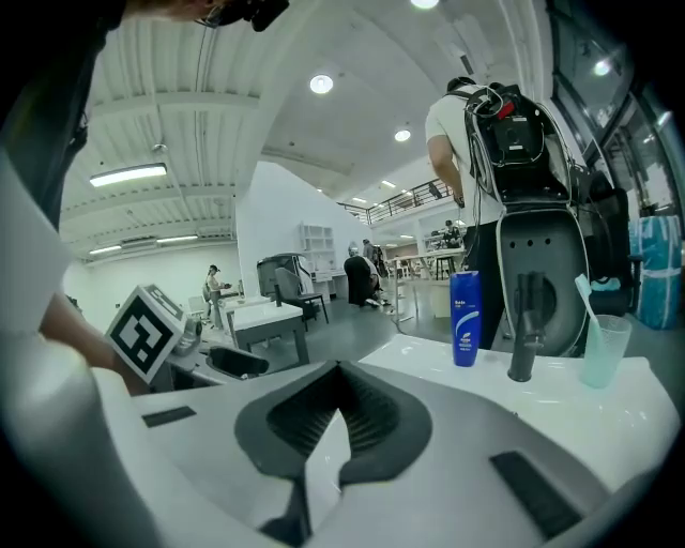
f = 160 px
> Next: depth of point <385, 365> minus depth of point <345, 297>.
around -349 centimeters
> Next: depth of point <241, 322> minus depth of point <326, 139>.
around -332 centimeters
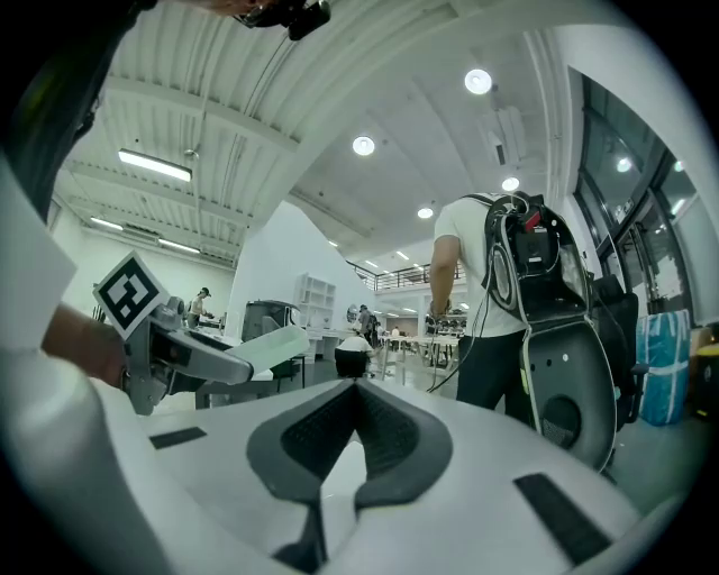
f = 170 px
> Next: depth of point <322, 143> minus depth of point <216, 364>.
around 103 centimeters
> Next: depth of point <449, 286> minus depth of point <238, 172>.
around -98 centimeters
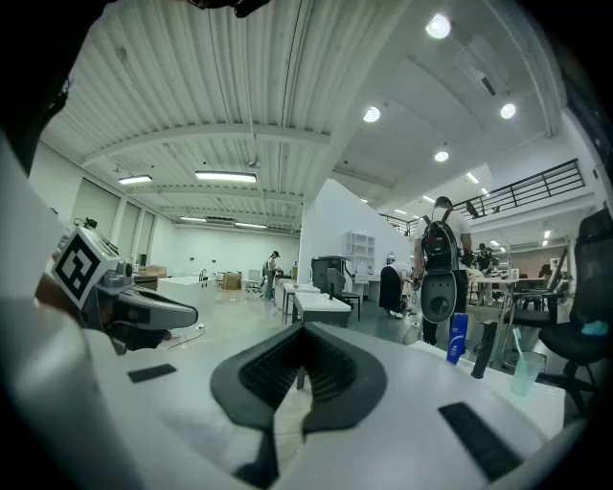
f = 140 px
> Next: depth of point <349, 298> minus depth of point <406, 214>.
around -356 centimeters
